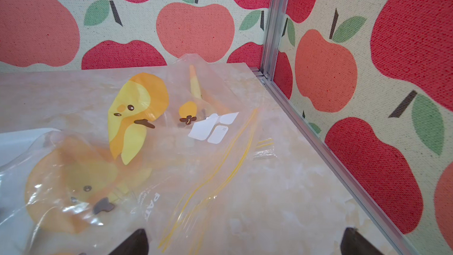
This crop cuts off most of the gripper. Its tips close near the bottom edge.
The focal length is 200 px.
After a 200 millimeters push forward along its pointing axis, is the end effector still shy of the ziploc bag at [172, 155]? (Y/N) N.
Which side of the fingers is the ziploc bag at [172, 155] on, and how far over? Around 10.0 centimeters to the left.
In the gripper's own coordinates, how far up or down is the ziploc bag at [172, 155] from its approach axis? It's 7.0 centimeters down in the gripper's frame.
